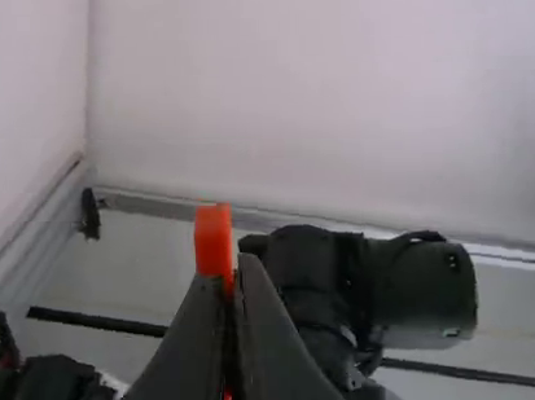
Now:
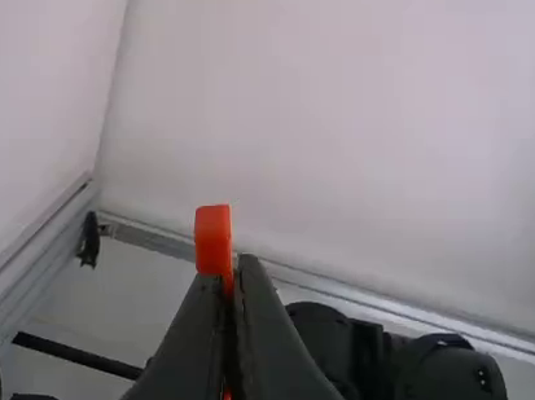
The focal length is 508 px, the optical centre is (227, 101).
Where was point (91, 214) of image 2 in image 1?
[87, 190]
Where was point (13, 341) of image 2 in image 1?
[27, 315]
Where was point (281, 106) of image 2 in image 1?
[254, 61]
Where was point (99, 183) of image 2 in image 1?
[90, 159]
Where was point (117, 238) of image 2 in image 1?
[117, 209]
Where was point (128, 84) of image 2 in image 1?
[104, 61]
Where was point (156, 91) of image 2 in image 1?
[131, 63]
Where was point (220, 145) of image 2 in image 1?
[201, 107]
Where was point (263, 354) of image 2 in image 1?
on the gripper
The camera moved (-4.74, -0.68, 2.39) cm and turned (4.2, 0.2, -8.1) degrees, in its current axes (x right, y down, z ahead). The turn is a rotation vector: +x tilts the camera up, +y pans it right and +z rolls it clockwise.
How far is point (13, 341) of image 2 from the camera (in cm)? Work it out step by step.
Same point in image 1: (27, 315)
Lens distortion: small
Corrected for the turn = (27, 315) rotated by (-4.2, -0.2, 8.1) degrees = (-13, 329)
Shift in x = -13 - 13 = -26 px
Pixels from centre = -13 - 227 = -240 px
Depth = (focal length * move right - pixels from centre * move ahead) / shift = (508 * (-4.74) - (-240) * 2.39) / (-26) = (-2407.92 - (-573.6)) / (-26) = -1834.32 / (-26) = 70.6 cm
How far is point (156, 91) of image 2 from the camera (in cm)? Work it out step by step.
Same point in image 1: (131, 63)
Lens distortion: small
Corrected for the turn = (131, 63) rotated by (-4.2, -0.2, 8.1) degrees = (133, 87)
Shift in x = 133 - 156 = -23 px
Pixels from centre = 133 - 227 = -94 px
Depth = (focal length * move right - pixels from centre * move ahead) / shift = (508 * (-4.74) - (-94) * 2.39) / (-23) = (-2407.92 - (-224.66)) / (-23) = -2183.26 / (-23) = 94.9 cm
